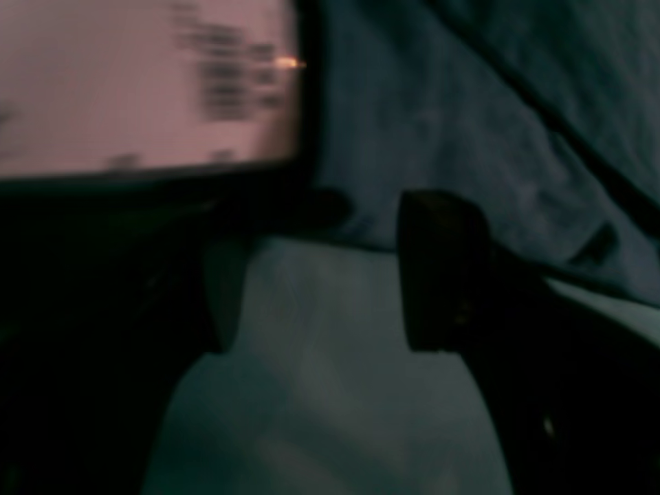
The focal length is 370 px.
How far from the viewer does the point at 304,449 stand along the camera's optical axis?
120mm

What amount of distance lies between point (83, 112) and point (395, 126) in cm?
9.2

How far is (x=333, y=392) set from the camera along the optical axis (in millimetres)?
125

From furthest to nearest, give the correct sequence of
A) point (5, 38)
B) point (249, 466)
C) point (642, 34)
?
1. point (642, 34)
2. point (249, 466)
3. point (5, 38)

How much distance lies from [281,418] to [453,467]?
86 mm

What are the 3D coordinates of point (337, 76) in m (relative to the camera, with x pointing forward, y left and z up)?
(0.118, -0.002, 0.054)

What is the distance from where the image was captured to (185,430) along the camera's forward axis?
103 mm

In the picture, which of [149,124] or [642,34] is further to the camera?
[642,34]

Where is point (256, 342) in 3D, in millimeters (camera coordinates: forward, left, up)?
(112, 22, -29)

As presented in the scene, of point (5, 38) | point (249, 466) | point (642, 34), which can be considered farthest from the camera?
point (642, 34)

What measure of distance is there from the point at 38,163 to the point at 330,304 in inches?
3.31

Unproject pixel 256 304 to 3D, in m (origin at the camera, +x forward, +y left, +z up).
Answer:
(0.112, 0.022, -0.017)

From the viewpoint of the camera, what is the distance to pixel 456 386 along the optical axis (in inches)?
6.03

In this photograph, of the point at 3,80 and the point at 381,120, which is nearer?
the point at 3,80

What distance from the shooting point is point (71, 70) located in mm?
74

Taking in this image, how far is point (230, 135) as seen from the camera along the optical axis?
94 mm

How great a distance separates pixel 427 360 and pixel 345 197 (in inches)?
2.89

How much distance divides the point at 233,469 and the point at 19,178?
92mm

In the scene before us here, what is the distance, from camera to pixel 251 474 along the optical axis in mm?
111

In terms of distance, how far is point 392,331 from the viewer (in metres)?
0.136

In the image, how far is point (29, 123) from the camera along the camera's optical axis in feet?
0.235

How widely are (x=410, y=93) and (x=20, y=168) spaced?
0.114 meters
